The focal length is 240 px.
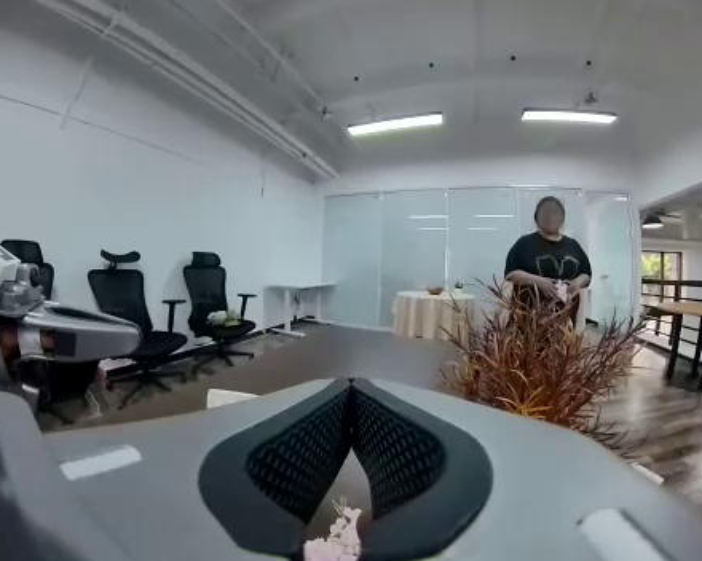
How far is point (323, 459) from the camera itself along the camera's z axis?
9.1 centimetres

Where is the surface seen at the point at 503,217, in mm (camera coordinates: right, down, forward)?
(2253, -893, 3111)

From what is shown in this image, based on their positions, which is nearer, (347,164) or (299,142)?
(299,142)

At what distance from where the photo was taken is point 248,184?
2.839 m

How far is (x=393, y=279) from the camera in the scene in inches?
150.43

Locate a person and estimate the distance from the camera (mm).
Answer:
(548,266), 1296 mm

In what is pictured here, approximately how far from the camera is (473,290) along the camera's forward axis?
131.84 inches

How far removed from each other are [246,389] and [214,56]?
11.003 ft

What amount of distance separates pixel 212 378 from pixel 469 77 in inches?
145.64

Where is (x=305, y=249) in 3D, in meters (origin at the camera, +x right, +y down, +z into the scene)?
(-0.766, -0.516, 3.971)

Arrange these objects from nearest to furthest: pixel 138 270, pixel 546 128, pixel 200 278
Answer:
pixel 138 270
pixel 200 278
pixel 546 128

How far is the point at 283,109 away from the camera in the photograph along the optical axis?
3038 mm

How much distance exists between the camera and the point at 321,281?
4328mm

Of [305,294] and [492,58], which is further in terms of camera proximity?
[305,294]

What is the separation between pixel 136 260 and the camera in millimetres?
1607

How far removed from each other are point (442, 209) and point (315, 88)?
2.699 meters

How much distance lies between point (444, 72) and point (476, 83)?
437 mm

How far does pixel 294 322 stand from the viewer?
3.913 metres
